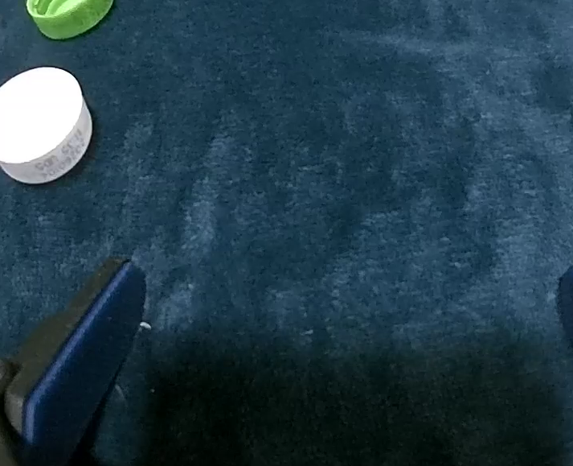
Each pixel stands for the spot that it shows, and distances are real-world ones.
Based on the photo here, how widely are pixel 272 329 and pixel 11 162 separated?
0.223 feet

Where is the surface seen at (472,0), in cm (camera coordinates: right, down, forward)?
(6.0, -7.4, 13.9)

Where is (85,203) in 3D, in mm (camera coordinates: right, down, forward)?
(-47, -5, 108)

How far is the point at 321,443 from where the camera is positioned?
89 mm

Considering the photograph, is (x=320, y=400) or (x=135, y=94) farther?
(x=135, y=94)

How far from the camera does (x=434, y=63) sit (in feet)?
0.42

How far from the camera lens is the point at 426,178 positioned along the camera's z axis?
112 millimetres

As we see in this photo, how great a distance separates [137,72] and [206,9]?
0.102ft

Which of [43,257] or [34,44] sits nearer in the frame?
[43,257]

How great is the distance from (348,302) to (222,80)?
66mm

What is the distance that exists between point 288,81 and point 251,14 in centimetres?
2.9

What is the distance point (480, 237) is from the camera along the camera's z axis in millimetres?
106

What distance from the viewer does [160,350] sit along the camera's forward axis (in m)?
0.10

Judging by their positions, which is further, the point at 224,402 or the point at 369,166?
the point at 369,166

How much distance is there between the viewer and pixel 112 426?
89 millimetres

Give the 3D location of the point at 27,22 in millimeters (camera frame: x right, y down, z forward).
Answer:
(-88, -63, 136)

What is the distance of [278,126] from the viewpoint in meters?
0.12

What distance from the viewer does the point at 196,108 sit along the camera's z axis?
0.12 meters

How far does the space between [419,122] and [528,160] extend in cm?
3.0

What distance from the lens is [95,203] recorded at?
0.11 m
